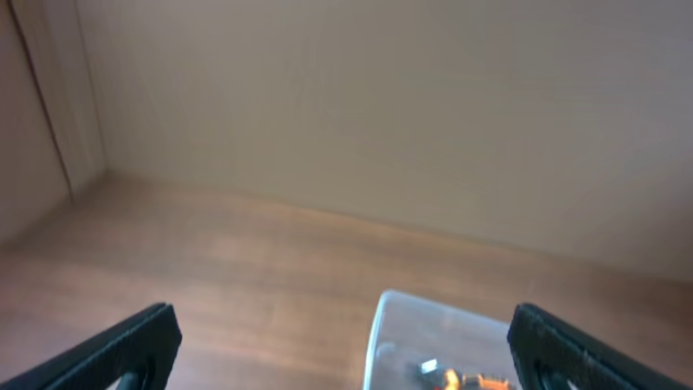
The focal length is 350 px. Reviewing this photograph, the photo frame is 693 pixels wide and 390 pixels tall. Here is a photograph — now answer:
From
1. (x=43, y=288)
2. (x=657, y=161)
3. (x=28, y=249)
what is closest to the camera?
(x=43, y=288)

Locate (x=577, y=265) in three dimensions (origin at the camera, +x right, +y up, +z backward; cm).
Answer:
(54.7, -16.6, -82.7)

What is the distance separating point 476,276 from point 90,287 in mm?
709

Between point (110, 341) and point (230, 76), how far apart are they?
0.661 m

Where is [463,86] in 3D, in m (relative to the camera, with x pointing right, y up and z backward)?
(0.211, 0.199, -0.634)

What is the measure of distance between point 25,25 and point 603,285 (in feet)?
3.991

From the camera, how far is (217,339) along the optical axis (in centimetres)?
52.5

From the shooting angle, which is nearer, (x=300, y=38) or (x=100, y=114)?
(x=300, y=38)

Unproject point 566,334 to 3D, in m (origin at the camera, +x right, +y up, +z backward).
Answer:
(0.046, -0.029, -0.073)

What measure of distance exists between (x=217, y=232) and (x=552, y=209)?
2.367 ft

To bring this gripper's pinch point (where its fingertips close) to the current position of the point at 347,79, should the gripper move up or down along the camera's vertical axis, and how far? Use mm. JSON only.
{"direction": "up", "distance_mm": 247}

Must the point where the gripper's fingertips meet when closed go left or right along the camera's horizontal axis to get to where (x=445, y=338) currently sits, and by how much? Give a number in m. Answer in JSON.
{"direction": "right", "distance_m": 0.152}

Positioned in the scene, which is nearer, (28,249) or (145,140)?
(28,249)

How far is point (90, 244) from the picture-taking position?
63.1 centimetres

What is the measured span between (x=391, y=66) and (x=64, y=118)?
24.66 inches

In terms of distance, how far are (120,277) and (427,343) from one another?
20.30 inches

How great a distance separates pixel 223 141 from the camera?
2.412ft

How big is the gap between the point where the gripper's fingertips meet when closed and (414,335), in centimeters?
49.9

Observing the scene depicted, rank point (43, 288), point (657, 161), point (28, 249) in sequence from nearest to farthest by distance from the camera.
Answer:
point (43, 288) < point (28, 249) < point (657, 161)

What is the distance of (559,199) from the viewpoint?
75.4cm

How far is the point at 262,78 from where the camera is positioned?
2.145 feet

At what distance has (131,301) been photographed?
0.552 meters

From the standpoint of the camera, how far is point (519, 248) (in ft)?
2.760

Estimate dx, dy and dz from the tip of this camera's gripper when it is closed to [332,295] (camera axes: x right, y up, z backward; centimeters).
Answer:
(-2.5, -14.5, -53.8)

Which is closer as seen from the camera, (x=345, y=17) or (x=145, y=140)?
(x=345, y=17)

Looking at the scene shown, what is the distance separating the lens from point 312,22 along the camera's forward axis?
0.591 meters

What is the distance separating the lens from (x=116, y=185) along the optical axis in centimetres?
77.8
